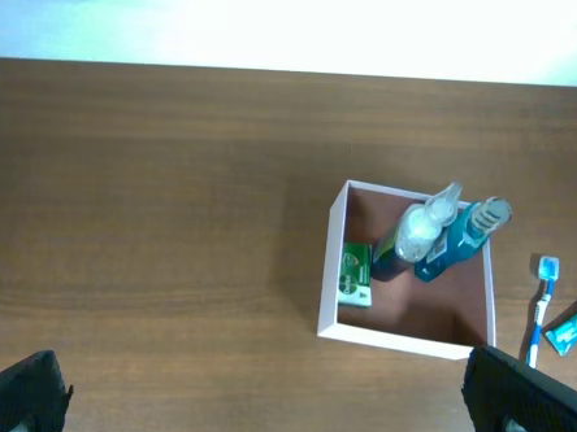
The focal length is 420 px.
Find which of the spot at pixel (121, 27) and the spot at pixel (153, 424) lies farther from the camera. spot at pixel (121, 27)
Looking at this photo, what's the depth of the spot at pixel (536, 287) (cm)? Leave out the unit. 63.5
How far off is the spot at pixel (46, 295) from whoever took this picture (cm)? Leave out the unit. 52.7
